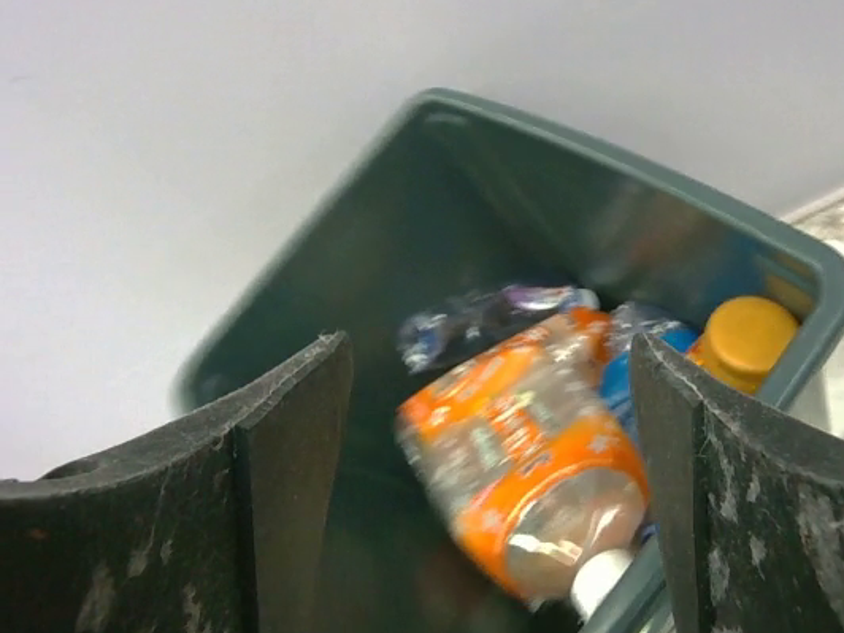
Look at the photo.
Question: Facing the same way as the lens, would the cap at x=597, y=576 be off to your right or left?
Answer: right

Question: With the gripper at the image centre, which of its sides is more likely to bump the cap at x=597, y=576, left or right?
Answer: right

